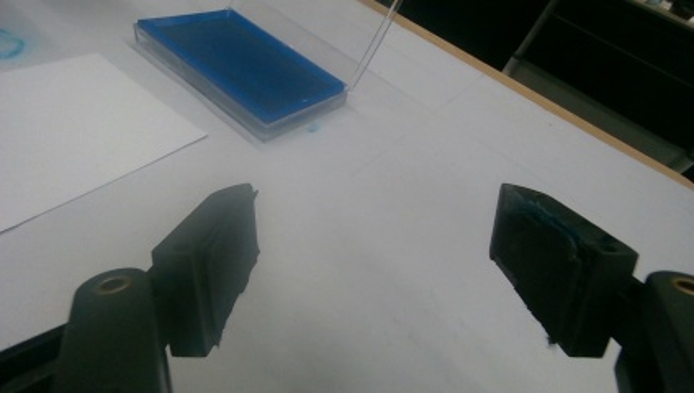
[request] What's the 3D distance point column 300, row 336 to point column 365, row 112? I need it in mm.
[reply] From point column 300, row 336 to point column 365, row 112 it is 189 mm.
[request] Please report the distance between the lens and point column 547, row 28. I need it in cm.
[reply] The depth of point column 547, row 28 is 142.7 cm.
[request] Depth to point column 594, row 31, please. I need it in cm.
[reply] From the viewpoint of this photo, point column 594, row 31 is 134.7 cm away.
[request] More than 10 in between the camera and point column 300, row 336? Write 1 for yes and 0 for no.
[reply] 0
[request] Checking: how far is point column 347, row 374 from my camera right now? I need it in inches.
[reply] The distance from the camera to point column 347, row 374 is 5.7 in.
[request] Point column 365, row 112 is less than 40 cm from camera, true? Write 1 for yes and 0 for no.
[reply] 1
